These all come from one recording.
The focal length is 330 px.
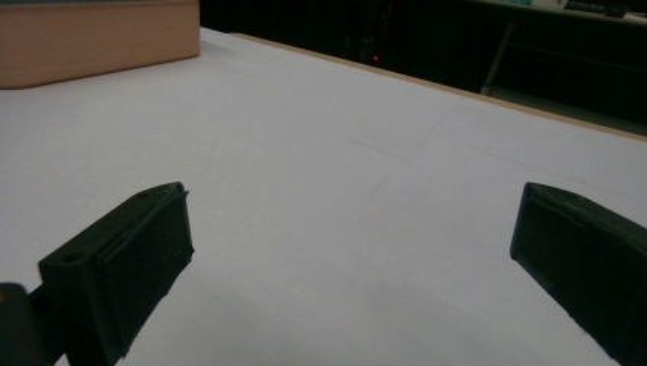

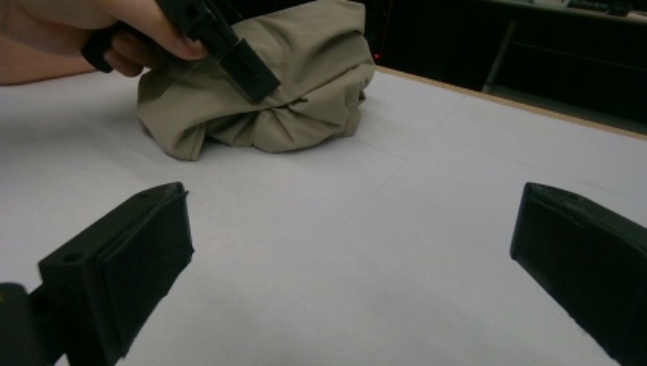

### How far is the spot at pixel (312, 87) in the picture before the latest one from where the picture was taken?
about 0.402 m

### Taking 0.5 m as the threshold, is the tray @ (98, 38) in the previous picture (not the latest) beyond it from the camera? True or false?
false

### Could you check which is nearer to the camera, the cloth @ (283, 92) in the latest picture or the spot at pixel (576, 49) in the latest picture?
the cloth @ (283, 92) in the latest picture

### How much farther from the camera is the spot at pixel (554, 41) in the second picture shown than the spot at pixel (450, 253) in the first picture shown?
1.082 m

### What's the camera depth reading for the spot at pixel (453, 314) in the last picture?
about 0.152 m

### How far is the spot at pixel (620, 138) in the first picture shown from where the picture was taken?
about 0.358 m

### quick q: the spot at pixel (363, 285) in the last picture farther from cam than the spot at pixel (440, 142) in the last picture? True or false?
false

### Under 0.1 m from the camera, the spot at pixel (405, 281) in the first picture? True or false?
false

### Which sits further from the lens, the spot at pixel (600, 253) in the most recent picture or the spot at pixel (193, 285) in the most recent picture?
the spot at pixel (193, 285) in the most recent picture

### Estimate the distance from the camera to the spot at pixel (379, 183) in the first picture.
about 0.242 m

